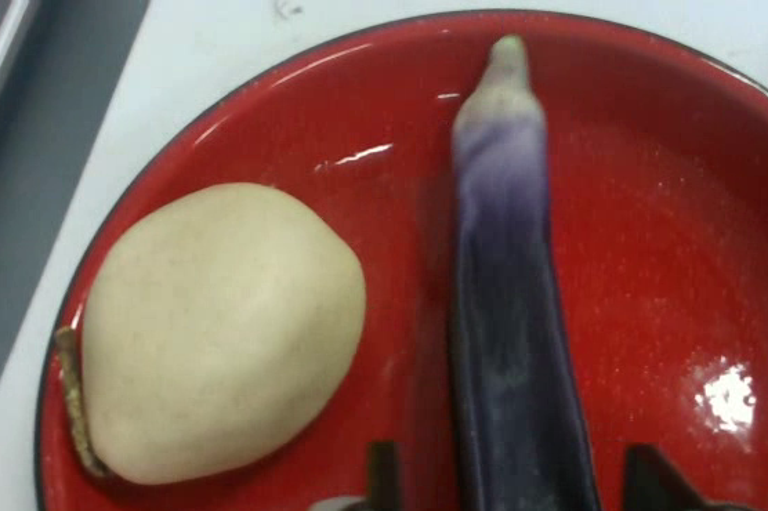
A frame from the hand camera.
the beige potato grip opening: 3 inches
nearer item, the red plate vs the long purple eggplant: The long purple eggplant
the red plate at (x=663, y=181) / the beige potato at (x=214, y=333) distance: 6 inches
